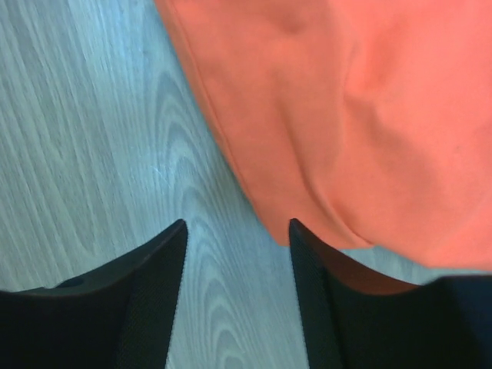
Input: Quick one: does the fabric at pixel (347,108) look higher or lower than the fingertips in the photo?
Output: The fabric at pixel (347,108) is higher in the photo.
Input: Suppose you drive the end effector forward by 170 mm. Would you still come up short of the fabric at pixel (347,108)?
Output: no
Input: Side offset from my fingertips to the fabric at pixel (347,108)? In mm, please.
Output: Taken left-right from the claw, the fabric at pixel (347,108) is located 66 mm right.
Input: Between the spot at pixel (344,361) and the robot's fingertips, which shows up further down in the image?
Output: In the image, the spot at pixel (344,361) appears further down.
